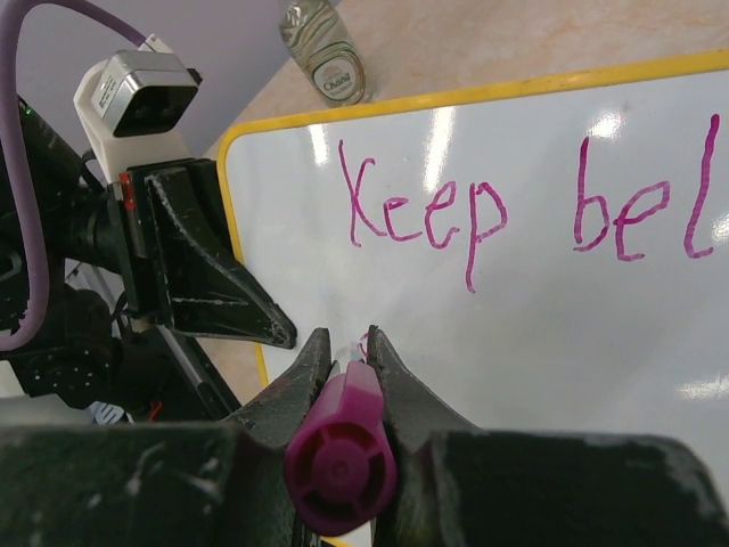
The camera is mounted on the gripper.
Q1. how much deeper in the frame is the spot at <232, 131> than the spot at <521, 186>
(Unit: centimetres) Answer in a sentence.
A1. From the viewpoint, the spot at <232, 131> is farther than the spot at <521, 186> by approximately 6.6 centimeters.

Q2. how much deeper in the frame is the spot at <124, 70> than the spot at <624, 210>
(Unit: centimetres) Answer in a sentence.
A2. From the viewpoint, the spot at <124, 70> is farther than the spot at <624, 210> by approximately 6.4 centimeters.

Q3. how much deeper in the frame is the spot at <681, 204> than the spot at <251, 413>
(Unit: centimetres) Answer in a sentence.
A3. From the viewpoint, the spot at <681, 204> is farther than the spot at <251, 413> by approximately 6.1 centimeters.

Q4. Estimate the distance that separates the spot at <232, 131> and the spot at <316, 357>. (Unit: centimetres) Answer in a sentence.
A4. The actual distance between the spot at <232, 131> and the spot at <316, 357> is close to 16.4 centimeters.

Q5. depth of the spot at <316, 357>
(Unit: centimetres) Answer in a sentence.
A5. The estimated depth of the spot at <316, 357> from the camera is 11.7 centimeters.

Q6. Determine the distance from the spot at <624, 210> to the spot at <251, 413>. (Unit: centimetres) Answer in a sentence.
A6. Between the spot at <624, 210> and the spot at <251, 413>, the distance is 14.1 centimeters.

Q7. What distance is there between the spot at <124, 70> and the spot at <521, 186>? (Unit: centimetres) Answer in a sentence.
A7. Measured point to point, the spot at <124, 70> and the spot at <521, 186> are 19.7 centimeters apart.

